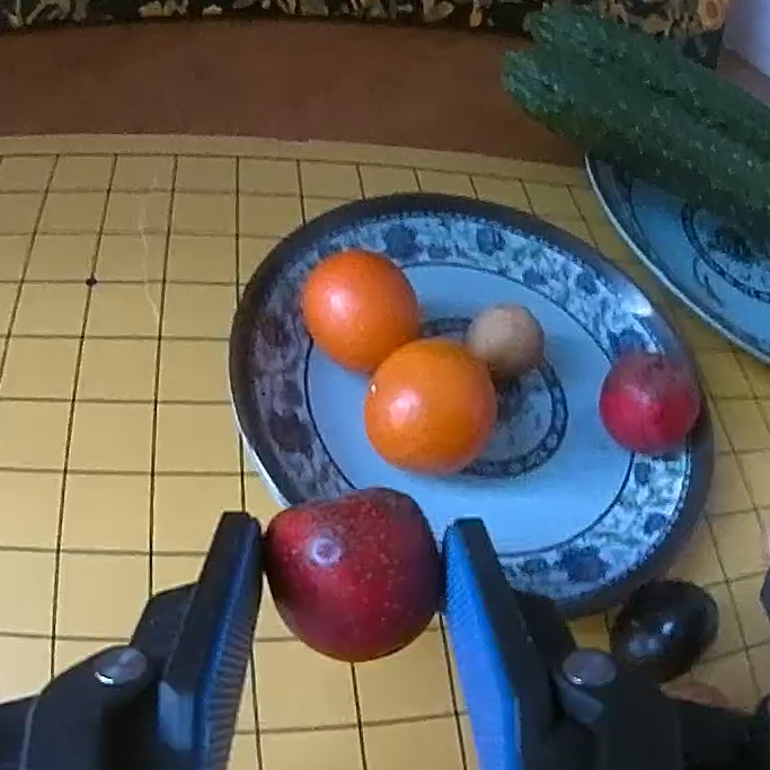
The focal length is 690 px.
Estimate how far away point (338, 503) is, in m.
0.12
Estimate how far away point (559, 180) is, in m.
0.28
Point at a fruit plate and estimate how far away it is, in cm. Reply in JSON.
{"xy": [646, 547], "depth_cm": 17.1}
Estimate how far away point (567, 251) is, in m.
0.23
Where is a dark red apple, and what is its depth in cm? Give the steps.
Position in the image: (355, 575)
Edge pixels: (273, 597), (440, 557)
Size in pixels = sqrt((440 - 273)^2 + (597 - 557)^2) = 172 px
Real size ≈ 2.9 cm
Distance from the camera = focal length * real size / size in pixels = 690 * 2.9 / 172 = 11.6 cm
